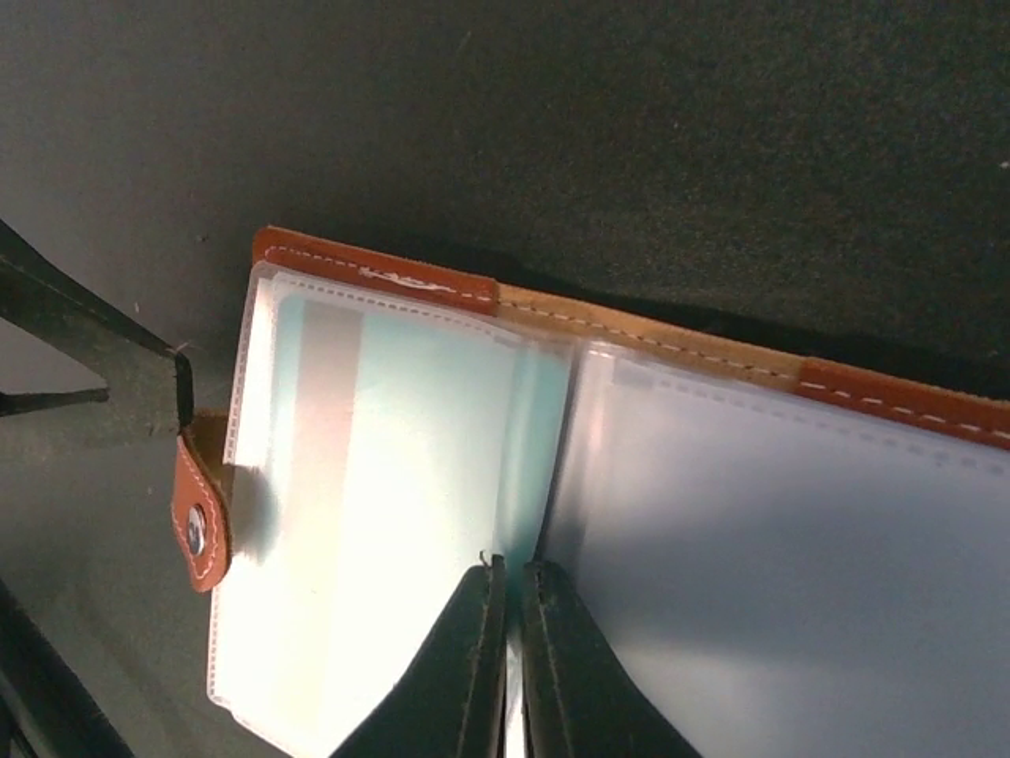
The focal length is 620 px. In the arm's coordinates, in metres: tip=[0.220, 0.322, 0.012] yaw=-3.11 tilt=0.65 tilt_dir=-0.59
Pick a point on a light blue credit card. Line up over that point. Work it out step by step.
Light blue credit card: pixel (403, 458)
Where the gripper would land: (516, 596)
Gap right in the image ~ -0.018 m
Gap up in the image ~ 0.021 m
Image right, in the arm's axes = (cos(yaw), sin(yaw)) = (cos(-3.11), sin(-3.11)) = (-1.000, -0.032)
Image up, in the arm's axes = (-sin(yaw), cos(yaw)) = (0.032, -1.000)
Move = gap right * image right + gap up * image up = -0.018 * (-1.000, -0.032) + 0.021 * (0.032, -1.000) = (0.019, -0.020) m
Target = tip + move = (0.220, 0.322) + (0.019, -0.020) = (0.239, 0.302) m
Length of the move = sqrt(0.019**2 + (-0.020)**2) = 0.028 m
Lined up before the move (within 0.02 m)? 0.028 >= 0.02, so no
